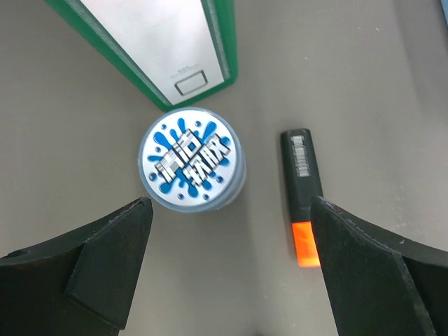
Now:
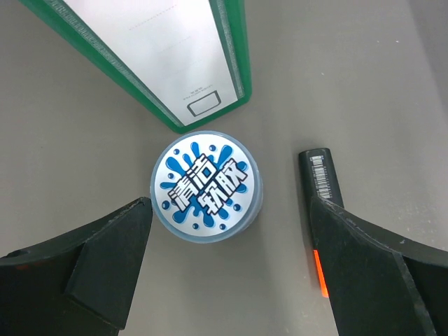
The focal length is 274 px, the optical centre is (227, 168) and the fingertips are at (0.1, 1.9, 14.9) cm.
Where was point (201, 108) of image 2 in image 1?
[188, 87]
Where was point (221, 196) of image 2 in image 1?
[205, 169]
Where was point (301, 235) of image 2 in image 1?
[281, 209]
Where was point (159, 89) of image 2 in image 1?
[147, 67]
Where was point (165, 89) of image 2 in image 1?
[153, 67]
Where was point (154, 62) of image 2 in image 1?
[142, 39]
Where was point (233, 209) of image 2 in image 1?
[216, 181]
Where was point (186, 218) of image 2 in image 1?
[172, 189]
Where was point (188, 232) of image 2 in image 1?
[174, 201]
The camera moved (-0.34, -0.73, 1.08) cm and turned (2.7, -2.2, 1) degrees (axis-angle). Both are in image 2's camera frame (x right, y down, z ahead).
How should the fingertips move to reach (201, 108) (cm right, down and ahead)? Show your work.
Match in image 1: (188, 87)
Lens distortion: small
With the camera's turn undone = (188, 87) rotated by (-2.7, 2.2, -1) degrees = (198, 102)
Parallax in y = 102 − 108 = -6 px, too small to triangulate
Depth ≈ 20.2 cm
Right of the camera = (x − centre x) × depth ÷ focal length = (201 − 227) × 20.2 ÷ 274 = -1.9 cm
Down from the camera = (y − centre y) × depth ÷ focal length = (108 − 168) × 20.2 ÷ 274 = -4.4 cm
Offset = (right, down, depth) − fingertips = (-1.9, -4.4, 20.2) − (0.1, 1.9, 14.9) = (-2.0, -6.3, 5.3) cm
Would the fingertips close on that exact spot? no
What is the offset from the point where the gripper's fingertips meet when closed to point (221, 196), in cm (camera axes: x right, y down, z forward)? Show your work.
Match in image 1: (205, 169)
Lens distortion: small
With the camera's turn undone = (205, 169) rotated by (-2.7, 2.2, -1) degrees = (216, 182)
Parallax in y = 182 − 196 = -14 px
Pixels from centre = 182 − 168 = 14 px
Depth = (focal length × move down − pixels from centre × move ahead) ÷ parallax = (274 × (-0.73) − 14 × 1.08) ÷ (-14) = (-200.02 − 15.12) ÷ (-14) = -215.14 ÷ (-14) = 15.4 cm
Right of the camera = (x − centre x) × depth ÷ focal length = (221 − 227) × 15.4 ÷ 274 = -0.3 cm
Down from the camera = (y − centre y) × depth ÷ focal length = (196 − 168) × 15.4 ÷ 274 = 1.6 cm
Offset = (right, down, depth) − fingertips = (-0.3, 1.6, 15.4) − (0.1, 1.9, 14.9) = (-0.4, -0.3, 0.5) cm
Would the fingertips close on that exact spot? maybe
